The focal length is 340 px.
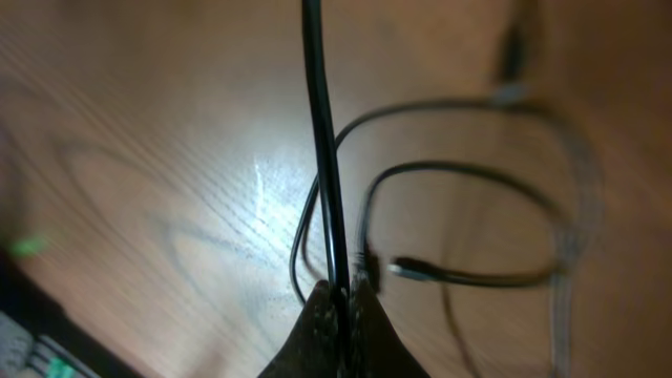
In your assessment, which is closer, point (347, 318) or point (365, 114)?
point (347, 318)

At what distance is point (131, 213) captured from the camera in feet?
0.975

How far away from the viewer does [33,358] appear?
34.4 cm

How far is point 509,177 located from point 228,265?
0.736 ft

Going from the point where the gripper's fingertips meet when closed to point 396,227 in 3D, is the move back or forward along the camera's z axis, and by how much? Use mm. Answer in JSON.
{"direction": "forward", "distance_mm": 150}

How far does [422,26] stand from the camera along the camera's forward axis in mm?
209

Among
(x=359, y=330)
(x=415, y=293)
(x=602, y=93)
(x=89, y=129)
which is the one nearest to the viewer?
(x=359, y=330)

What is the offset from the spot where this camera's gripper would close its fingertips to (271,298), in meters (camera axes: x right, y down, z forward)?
(-0.051, 0.058, 0.189)

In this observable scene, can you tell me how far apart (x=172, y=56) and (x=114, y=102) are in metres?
0.067

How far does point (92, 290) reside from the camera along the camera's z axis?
33.1 centimetres

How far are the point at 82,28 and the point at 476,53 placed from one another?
0.293m

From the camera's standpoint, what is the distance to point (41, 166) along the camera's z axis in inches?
12.13

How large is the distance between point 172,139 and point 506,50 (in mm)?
245

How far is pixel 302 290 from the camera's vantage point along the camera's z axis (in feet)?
0.903

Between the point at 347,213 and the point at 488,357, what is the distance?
0.151 metres

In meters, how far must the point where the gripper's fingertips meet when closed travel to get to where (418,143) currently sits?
0.158

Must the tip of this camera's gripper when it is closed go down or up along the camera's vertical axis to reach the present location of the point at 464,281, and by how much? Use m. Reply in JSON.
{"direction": "down", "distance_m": 0.033}

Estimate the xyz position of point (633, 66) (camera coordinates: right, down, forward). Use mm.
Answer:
(169, -68, 190)

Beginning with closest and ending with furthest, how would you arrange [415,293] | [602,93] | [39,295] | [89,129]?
[602,93] < [415,293] < [89,129] < [39,295]

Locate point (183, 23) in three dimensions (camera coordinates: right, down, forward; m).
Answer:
(-0.108, -0.119, 0.245)

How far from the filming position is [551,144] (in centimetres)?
20.9

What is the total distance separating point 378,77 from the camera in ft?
0.730

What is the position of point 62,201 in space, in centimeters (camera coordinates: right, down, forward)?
(-25.1, 1.3, 31.3)

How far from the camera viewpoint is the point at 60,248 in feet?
1.075

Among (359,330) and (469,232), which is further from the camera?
(469,232)

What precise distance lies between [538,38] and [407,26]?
7.6cm

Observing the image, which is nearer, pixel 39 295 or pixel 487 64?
pixel 487 64
